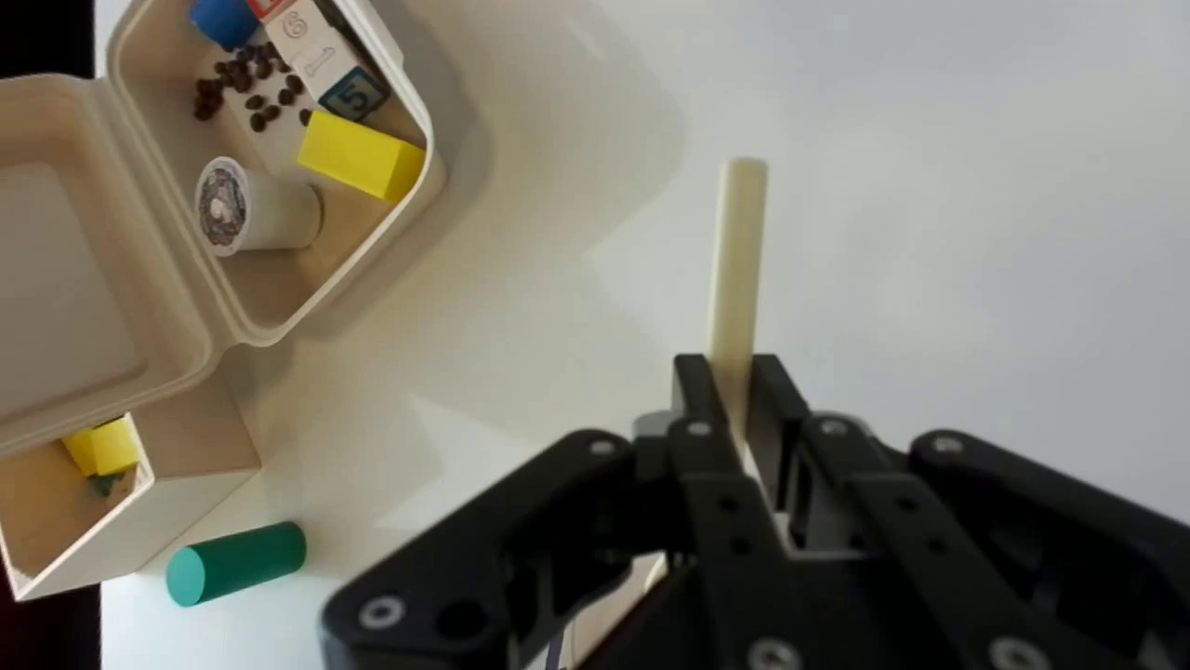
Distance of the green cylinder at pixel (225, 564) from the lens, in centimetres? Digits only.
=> 33.2
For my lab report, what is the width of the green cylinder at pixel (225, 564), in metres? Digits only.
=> 0.028
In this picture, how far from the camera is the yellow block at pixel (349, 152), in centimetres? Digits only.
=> 33.9
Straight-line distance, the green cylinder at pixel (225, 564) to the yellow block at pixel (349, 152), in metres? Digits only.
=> 0.210
